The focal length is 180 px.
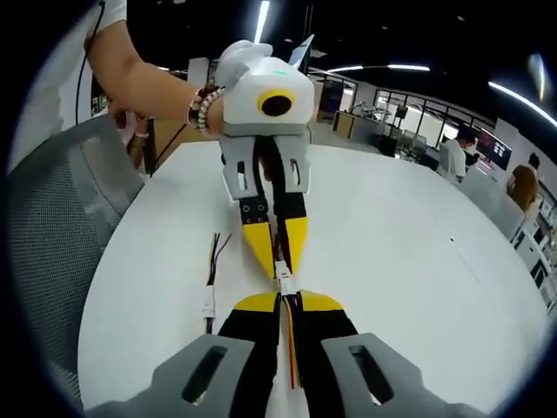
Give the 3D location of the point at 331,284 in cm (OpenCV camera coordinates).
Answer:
(4.8, 7.4, 17.5)

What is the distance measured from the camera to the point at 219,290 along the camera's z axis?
153 millimetres

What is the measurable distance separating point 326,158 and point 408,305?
1.411 ft

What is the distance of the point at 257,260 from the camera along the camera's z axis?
0.19 meters

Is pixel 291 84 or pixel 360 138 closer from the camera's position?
pixel 291 84

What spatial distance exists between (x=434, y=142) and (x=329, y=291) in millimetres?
5897

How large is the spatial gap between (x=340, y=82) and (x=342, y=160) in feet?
19.87

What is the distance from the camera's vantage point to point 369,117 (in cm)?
423.6

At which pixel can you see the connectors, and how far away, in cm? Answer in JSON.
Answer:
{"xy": [285, 282], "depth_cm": 13.7}

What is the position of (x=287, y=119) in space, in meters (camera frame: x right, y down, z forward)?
(0.002, -0.076, 0.138)

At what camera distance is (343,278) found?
0.18 meters

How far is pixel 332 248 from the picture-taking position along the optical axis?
0.22m

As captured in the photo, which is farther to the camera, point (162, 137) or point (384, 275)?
point (162, 137)

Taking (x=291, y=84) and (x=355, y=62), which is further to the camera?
(x=355, y=62)

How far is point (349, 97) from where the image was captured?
5.02m

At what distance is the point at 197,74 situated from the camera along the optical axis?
3885 millimetres

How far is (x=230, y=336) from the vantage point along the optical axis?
59 millimetres

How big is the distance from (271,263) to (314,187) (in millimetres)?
226
